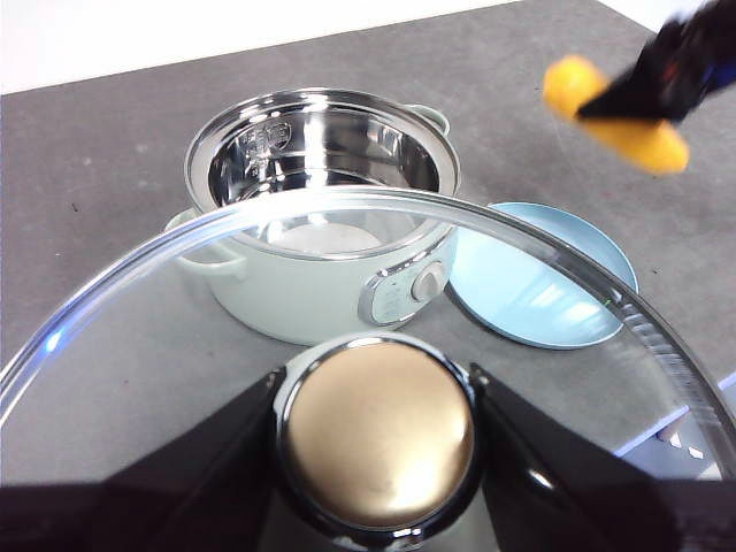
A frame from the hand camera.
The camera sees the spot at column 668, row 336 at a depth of sixteen centimetres.
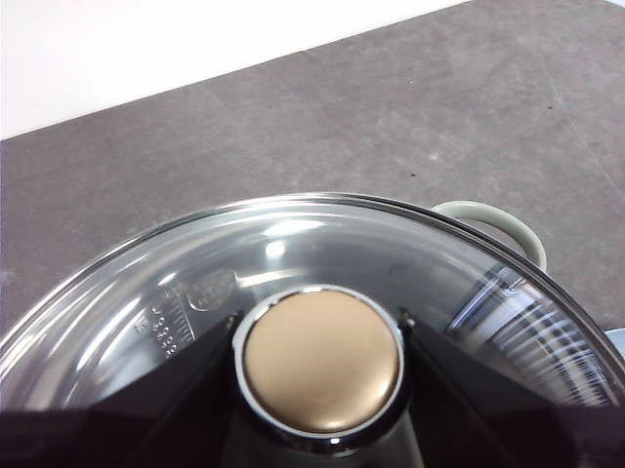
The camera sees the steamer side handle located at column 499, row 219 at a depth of twenty-five centimetres.
